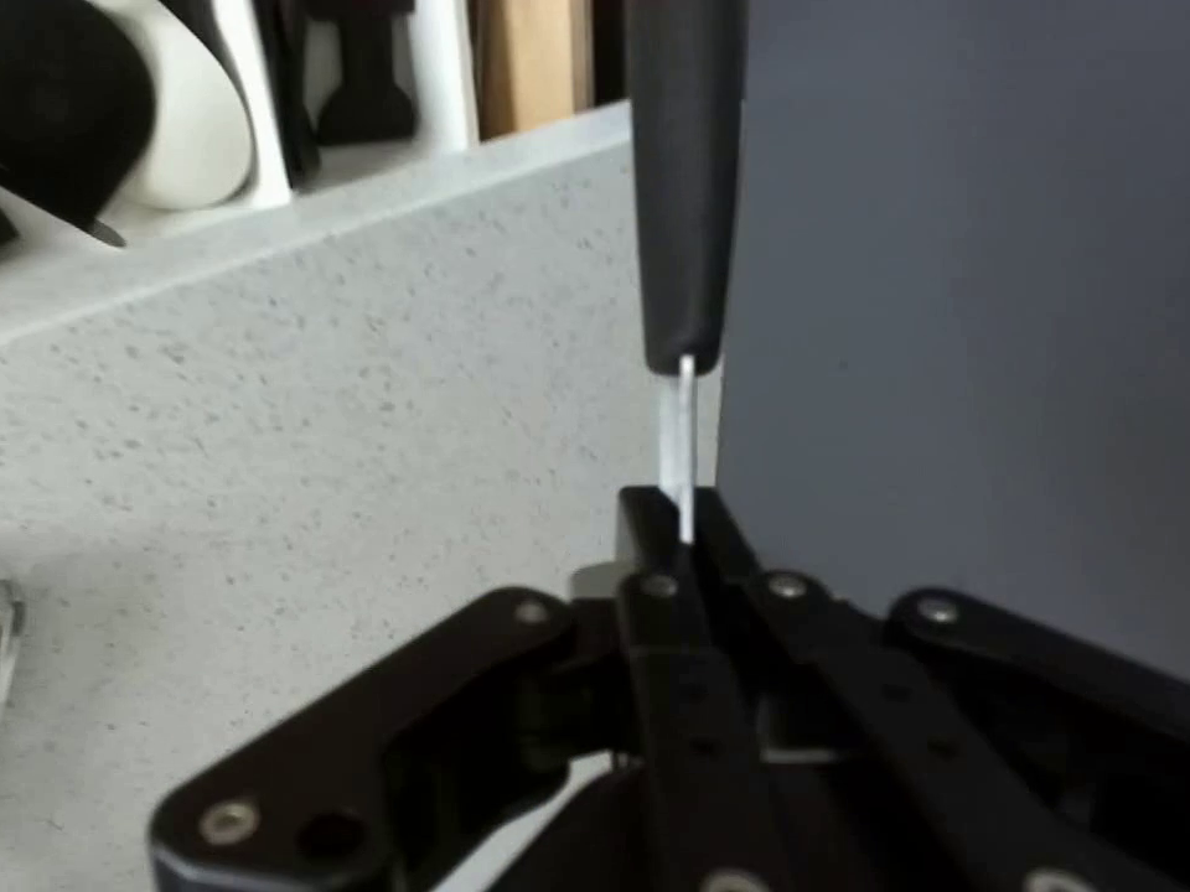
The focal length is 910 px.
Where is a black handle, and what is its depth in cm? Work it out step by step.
Pixel: (674, 292)
Opposite edges: (636, 187), (735, 187)
Size in pixels = 735 − 636 = 99 px
Physical size ≈ 1.5 cm
Depth = focal length × physical size ÷ size in pixels = 910 × 1.5 ÷ 99 = 13.8 cm
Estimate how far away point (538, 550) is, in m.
0.44
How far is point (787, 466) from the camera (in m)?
0.45
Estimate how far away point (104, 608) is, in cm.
32.4
